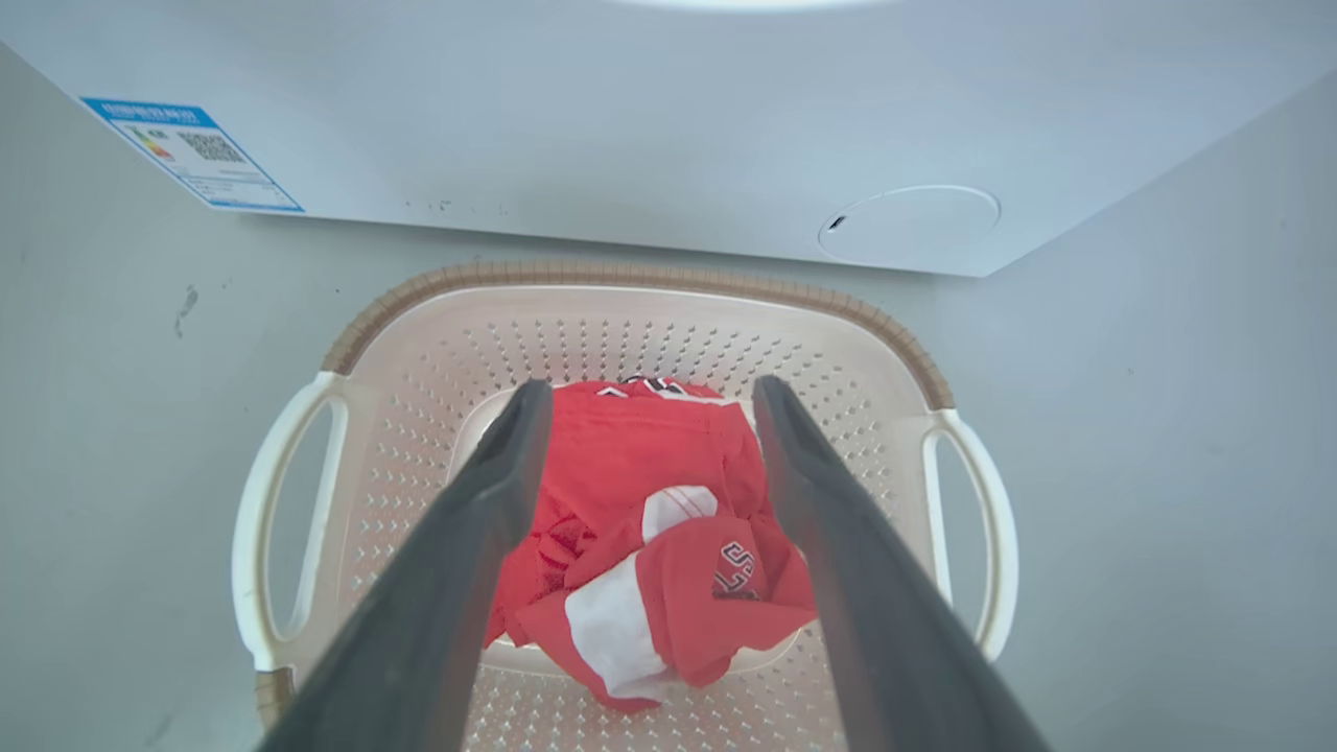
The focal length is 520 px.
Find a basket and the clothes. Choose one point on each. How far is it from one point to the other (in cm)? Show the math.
Basket: at (627, 274), depth ≈ 25.9 cm
Clothes: at (648, 471), depth ≈ 29.9 cm
Offset in the image plane ≈ 10.8 cm
Depth offset = 29.9 − 25.9 = 4.0 cm
Distance = √(offset in the image plane² + depth offset²) = √(10.8² + 4.0²) = 11.5 cm
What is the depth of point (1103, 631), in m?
0.381
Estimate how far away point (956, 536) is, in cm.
38.5
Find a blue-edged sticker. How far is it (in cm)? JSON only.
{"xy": [193, 156], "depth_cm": 31.9}
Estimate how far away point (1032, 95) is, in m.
0.232
